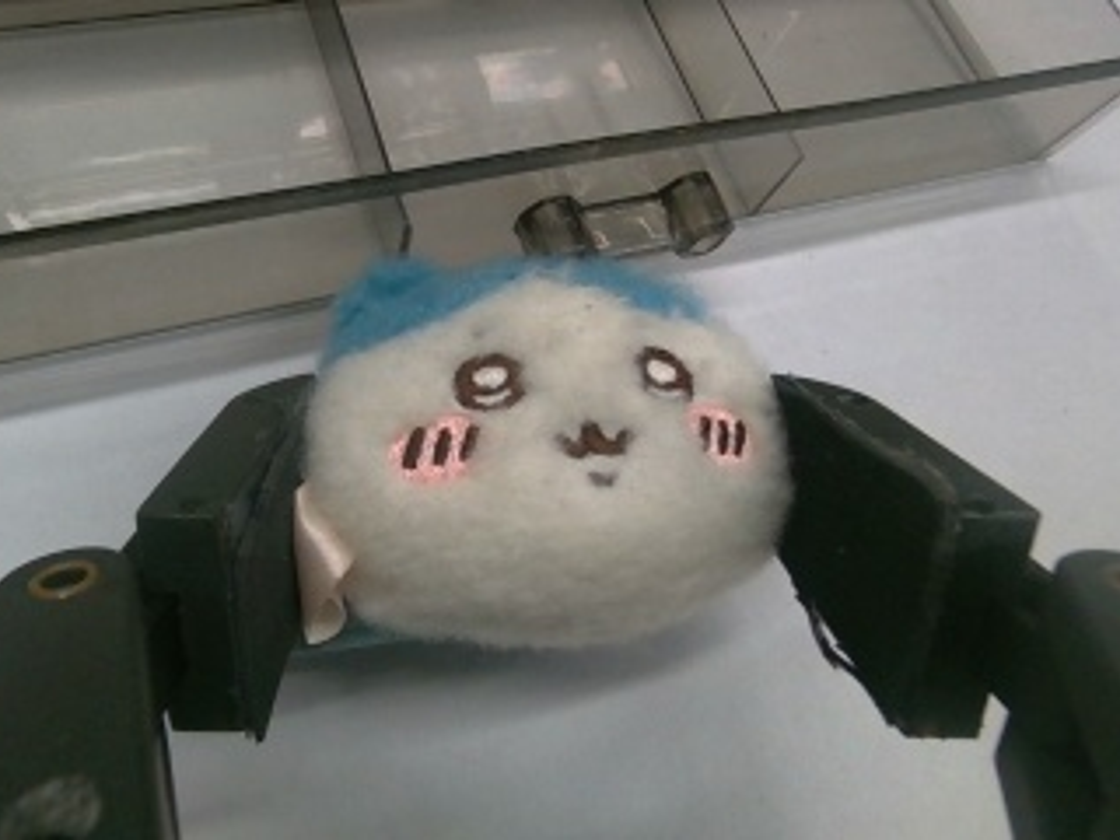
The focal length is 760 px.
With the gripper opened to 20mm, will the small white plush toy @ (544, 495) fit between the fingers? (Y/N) N
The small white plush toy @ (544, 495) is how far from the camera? Roughly 71mm
